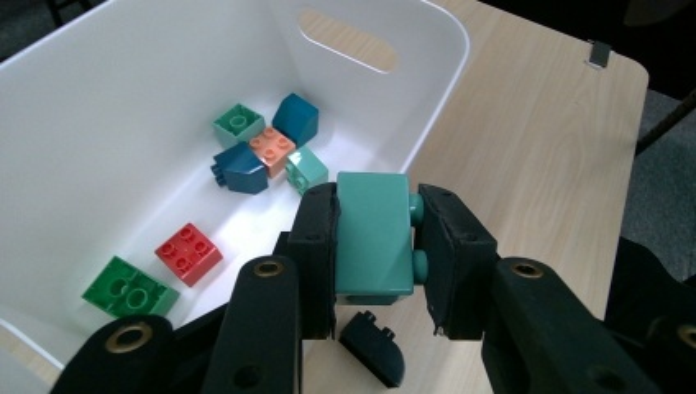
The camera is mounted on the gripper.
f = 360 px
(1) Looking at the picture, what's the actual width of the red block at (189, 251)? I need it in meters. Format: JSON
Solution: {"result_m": 0.031}
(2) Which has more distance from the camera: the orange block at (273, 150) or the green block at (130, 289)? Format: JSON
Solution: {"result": "orange block"}
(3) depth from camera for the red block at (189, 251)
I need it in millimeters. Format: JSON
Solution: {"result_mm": 252}
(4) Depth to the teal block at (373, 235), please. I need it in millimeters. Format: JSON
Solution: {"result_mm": 83}
